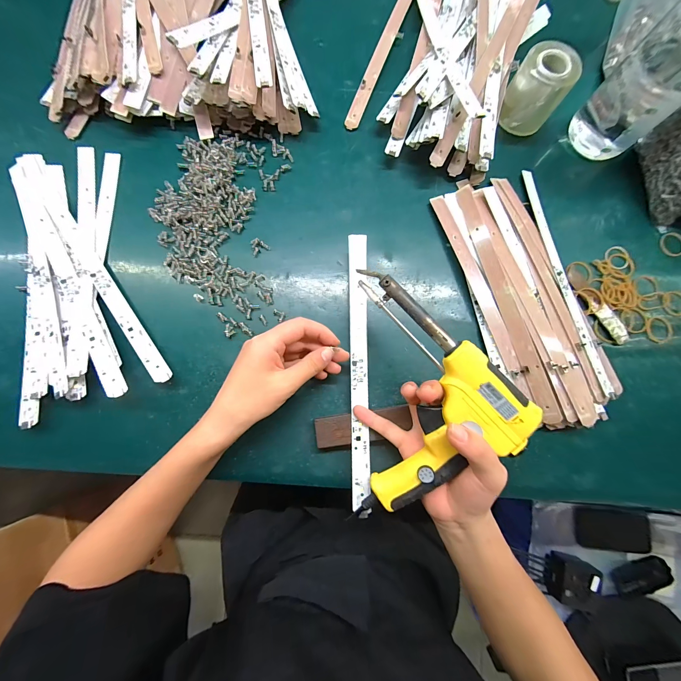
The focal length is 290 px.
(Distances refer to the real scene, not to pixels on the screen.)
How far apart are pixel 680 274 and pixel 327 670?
55.5 centimetres

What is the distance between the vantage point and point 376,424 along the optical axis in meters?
0.281

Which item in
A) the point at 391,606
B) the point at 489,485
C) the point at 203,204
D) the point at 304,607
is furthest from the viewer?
the point at 203,204

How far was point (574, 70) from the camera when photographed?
32.6 cm

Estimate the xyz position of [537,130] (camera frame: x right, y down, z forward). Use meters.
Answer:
(0.262, -0.279, 0.382)

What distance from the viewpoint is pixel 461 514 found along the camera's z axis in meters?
0.243

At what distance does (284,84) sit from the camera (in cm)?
34.0

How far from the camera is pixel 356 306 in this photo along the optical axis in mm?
308

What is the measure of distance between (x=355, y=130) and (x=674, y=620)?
1.114m

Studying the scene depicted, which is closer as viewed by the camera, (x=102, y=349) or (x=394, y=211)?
(x=102, y=349)

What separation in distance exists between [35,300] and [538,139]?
65.0 centimetres

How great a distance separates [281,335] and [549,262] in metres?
0.324

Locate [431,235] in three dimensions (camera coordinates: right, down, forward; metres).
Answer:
(0.112, -0.130, 0.355)

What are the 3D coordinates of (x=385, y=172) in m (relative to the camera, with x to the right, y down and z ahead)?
(0.058, -0.214, 0.364)

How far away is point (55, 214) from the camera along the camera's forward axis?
0.327 metres

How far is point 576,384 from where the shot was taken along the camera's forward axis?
0.298 metres

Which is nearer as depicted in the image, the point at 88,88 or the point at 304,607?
the point at 304,607

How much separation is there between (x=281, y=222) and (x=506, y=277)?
0.269 meters

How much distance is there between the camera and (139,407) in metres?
0.303

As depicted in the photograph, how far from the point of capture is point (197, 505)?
0.995m

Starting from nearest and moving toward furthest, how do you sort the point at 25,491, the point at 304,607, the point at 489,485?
the point at 489,485, the point at 304,607, the point at 25,491

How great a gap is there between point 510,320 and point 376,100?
12.95 inches
